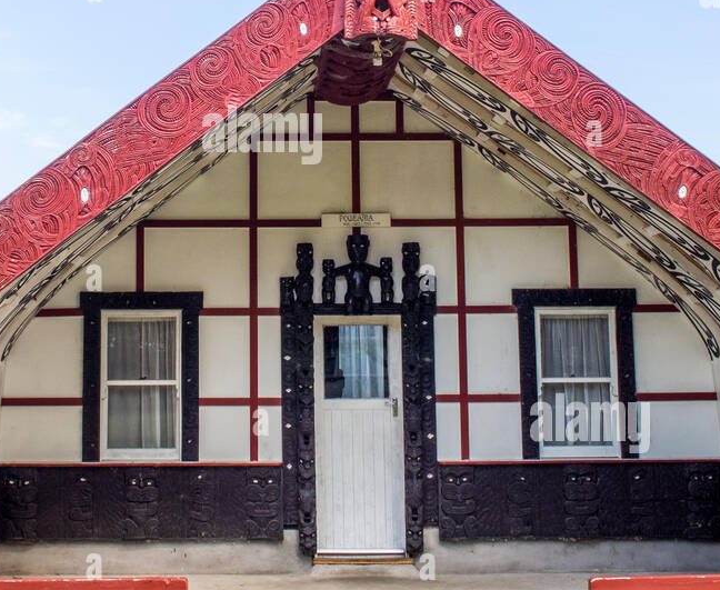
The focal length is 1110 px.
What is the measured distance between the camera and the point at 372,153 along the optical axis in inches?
390

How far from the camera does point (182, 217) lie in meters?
9.75

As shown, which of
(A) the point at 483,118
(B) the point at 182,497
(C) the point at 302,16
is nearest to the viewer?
(C) the point at 302,16

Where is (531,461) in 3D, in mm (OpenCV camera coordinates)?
(1449, 1406, 9863)

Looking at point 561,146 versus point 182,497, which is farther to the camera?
point 182,497

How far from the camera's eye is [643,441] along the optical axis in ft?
32.8

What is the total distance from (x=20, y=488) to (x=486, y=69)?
5.48m

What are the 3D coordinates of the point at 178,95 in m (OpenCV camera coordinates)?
(-1.08, -1.19, 6.51)

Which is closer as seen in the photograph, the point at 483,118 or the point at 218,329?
the point at 483,118

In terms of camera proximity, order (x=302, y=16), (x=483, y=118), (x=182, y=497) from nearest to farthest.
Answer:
(x=302, y=16), (x=483, y=118), (x=182, y=497)

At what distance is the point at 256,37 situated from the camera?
6.53m

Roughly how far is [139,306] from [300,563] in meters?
2.58

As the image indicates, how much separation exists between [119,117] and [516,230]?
453 cm

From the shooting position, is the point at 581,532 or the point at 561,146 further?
the point at 581,532

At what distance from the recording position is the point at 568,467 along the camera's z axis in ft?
32.5

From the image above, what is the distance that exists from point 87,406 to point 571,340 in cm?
429

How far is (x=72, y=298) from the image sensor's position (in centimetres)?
966

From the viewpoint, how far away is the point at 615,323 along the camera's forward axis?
10.1 metres

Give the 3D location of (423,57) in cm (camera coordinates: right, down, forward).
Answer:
(42, -155, 721)

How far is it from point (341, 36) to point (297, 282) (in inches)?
139

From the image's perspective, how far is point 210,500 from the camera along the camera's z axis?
31.5ft

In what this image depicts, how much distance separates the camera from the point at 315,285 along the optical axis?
9.81 m

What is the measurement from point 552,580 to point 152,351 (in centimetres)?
384
